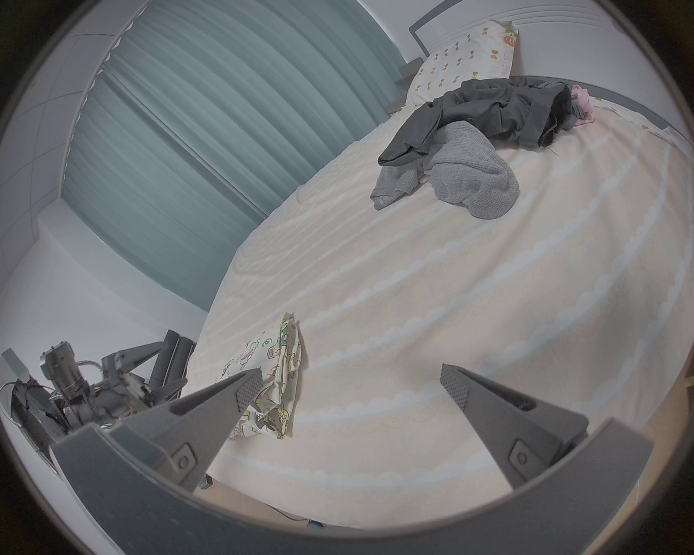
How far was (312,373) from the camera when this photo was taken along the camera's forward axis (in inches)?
10.09

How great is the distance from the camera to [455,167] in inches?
8.54

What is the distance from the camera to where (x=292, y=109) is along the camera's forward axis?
3.374ft

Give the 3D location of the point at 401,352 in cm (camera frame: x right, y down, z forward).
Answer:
(6.2, 8.4, 19.7)

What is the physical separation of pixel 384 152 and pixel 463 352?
14.66 inches

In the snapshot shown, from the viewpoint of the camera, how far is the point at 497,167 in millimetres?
174

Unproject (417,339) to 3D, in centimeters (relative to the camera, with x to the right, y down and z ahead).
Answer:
(7.9, 6.8, 19.4)

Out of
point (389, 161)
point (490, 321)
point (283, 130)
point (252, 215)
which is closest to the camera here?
point (490, 321)

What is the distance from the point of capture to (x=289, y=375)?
26.6 cm

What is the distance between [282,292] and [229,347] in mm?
270

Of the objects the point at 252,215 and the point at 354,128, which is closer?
the point at 354,128

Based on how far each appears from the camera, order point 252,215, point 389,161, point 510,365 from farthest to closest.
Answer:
point 252,215
point 389,161
point 510,365

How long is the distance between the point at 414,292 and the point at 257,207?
5.344 ft

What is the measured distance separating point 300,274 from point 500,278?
39.2 cm

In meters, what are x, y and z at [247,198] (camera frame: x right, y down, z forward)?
(-0.842, -0.671, 1.397)

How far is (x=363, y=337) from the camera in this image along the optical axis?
0.242 m

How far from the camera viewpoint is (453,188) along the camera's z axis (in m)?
0.233

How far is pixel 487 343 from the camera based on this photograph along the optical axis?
0.478 ft

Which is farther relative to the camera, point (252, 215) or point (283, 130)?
point (252, 215)

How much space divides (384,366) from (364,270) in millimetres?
158

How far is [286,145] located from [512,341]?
1614mm

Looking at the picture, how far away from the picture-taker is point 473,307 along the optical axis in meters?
0.172

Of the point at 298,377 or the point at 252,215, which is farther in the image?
the point at 252,215
